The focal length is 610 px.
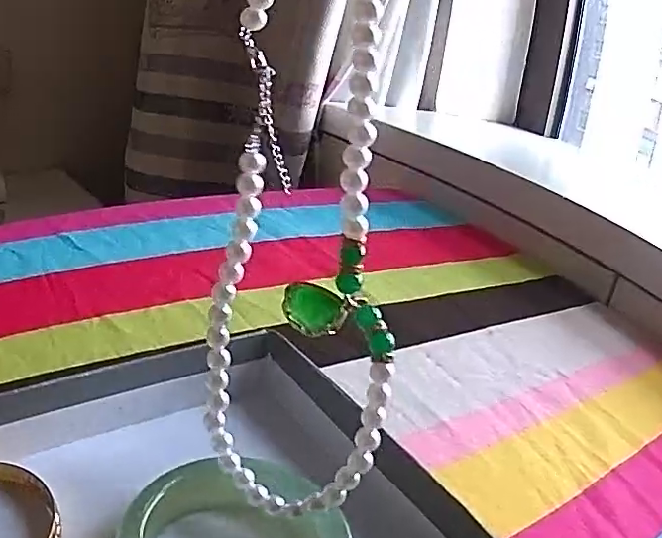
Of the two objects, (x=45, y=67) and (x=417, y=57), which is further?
(x=45, y=67)

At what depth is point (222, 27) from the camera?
2.706 feet

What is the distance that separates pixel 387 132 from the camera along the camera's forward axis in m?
0.689

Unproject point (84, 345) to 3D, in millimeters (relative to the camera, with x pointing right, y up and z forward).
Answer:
(-126, -37, 296)

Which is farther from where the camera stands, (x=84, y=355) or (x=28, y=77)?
(x=28, y=77)

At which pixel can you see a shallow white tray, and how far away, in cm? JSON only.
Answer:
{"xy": [310, 376], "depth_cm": 25.3}

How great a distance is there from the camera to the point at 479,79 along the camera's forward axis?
3.050 ft

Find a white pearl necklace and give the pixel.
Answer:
[243, 227]

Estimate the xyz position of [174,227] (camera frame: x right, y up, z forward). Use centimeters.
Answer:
(-11.8, 3.4, 46.3)

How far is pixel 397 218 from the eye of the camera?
1.873 ft

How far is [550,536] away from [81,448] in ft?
0.659

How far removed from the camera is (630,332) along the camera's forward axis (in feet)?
1.499

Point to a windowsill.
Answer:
[508, 157]

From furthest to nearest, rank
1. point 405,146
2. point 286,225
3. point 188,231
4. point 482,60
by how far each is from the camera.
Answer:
point 482,60 → point 405,146 → point 286,225 → point 188,231

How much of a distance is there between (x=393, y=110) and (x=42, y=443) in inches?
27.28

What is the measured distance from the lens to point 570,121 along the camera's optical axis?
99.2cm

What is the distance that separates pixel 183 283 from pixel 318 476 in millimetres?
183

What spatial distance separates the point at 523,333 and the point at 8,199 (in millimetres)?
810

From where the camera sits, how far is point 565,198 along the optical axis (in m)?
0.522

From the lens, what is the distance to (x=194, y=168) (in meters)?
0.870

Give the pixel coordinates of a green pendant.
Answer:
(310, 309)
